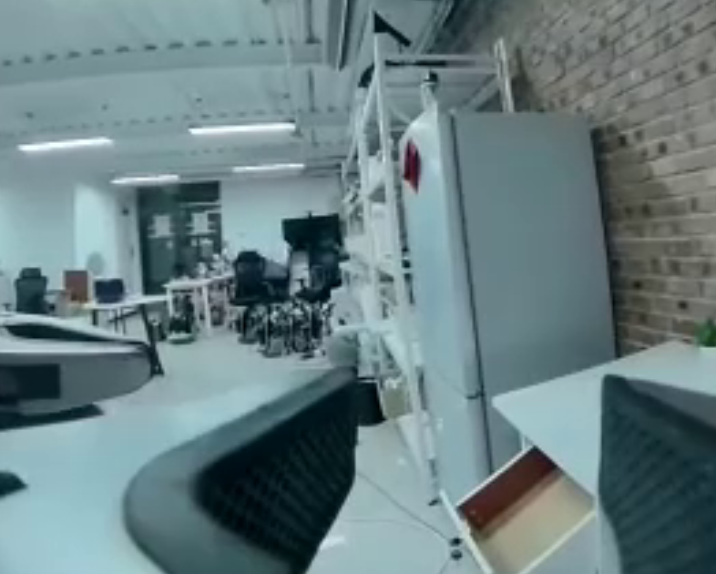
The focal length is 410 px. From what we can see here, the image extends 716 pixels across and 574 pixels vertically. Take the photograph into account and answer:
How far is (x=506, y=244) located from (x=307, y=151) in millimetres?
3458

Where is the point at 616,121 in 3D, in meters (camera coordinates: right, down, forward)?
(0.801, -0.498, 1.043)

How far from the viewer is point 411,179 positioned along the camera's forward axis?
1319 mm

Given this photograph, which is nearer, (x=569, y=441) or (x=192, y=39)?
(x=569, y=441)

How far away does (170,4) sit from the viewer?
245.4 centimetres

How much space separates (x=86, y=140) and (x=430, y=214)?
4643 mm

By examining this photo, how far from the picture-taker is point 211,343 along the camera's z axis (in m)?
5.219

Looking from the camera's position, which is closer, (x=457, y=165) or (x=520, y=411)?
(x=520, y=411)

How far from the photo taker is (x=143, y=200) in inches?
176.56

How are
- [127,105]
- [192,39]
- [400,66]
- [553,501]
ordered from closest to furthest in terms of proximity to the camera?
[553,501], [400,66], [192,39], [127,105]

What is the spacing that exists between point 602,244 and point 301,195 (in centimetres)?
369.8

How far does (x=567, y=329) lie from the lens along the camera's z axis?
1.160m

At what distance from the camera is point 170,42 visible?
2978 millimetres

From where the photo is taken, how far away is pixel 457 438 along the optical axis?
128.5cm

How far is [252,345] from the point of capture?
4897 mm

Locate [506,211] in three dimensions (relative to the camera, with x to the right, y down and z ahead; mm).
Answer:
(417, -204, 1097)

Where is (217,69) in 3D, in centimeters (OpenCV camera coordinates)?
(-127.2, -175.1, 320.3)

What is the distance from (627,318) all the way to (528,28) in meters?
1.268

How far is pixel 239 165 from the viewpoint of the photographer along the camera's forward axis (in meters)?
4.392

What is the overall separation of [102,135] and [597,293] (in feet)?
16.573

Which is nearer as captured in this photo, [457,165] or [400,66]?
[457,165]

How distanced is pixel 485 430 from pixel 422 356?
0.492 m

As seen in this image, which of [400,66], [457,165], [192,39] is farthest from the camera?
[192,39]
